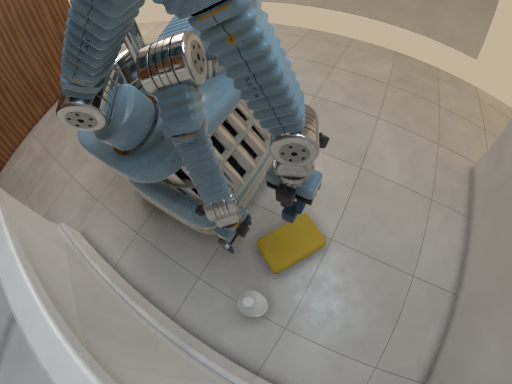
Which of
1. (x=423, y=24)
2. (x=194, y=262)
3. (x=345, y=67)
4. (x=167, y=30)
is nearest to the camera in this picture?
(x=167, y=30)

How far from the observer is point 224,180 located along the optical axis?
49.6 cm

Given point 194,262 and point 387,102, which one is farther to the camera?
point 387,102

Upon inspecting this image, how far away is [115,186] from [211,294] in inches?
26.42

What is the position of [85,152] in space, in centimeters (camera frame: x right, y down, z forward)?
(-97.8, -22.7, 116.2)

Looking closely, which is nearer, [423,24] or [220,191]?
[220,191]

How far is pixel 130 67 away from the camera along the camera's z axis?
598mm

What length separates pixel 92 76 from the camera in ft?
0.910

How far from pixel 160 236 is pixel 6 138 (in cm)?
192.2

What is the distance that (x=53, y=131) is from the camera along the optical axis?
136.8 cm

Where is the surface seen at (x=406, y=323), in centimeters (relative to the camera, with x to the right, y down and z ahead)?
(47.4, 41.5, 59.5)

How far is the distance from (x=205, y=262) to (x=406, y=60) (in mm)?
1668

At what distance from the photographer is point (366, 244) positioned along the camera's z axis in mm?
746

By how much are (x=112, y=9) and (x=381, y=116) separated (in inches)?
44.56

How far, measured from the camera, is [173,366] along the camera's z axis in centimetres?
40.4

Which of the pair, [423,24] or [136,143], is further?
[423,24]

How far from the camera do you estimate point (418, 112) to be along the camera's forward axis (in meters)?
1.008

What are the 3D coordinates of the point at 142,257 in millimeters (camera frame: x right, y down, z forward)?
(-419, 242, 819)

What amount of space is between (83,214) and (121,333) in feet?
2.580

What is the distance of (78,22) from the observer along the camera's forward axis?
0.594 feet

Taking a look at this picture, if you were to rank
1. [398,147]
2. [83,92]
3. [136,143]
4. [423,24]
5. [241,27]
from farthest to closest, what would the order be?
[423,24] > [398,147] > [136,143] > [83,92] > [241,27]

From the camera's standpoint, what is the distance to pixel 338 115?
3.414 ft

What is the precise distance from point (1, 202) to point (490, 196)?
1.482 meters
